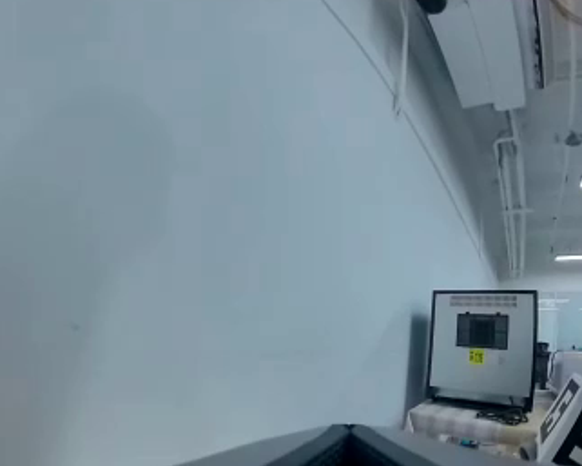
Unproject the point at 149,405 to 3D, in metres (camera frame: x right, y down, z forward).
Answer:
(-0.231, 0.251, 0.358)

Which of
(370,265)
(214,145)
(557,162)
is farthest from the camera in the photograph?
(557,162)

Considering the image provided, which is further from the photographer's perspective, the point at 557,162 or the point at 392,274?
the point at 557,162

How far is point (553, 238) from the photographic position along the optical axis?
12.774 feet

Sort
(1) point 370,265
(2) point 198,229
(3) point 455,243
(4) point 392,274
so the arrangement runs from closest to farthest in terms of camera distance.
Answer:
(2) point 198,229
(1) point 370,265
(4) point 392,274
(3) point 455,243

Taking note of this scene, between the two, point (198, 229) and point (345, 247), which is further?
point (345, 247)

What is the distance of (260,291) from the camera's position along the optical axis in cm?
55.2

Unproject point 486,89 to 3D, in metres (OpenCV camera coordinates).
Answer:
(1.382, -1.156, 1.673)

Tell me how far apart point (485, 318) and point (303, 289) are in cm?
73.6

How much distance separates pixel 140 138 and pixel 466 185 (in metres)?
3.222

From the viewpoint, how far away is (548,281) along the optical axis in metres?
4.012

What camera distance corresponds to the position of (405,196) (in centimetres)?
117.8

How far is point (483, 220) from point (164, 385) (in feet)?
15.314

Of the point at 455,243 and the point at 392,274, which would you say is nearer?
the point at 392,274

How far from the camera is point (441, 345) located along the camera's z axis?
89.5 centimetres

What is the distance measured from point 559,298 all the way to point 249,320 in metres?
6.221

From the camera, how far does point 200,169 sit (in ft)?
1.662

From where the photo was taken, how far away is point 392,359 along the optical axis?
89.8 centimetres

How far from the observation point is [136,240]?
0.410m

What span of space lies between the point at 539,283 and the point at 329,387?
6098 mm

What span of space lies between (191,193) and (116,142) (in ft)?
0.476

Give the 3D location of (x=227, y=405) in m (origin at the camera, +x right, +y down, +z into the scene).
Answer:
(-0.129, 0.309, 0.443)

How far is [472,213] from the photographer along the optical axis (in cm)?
283.6
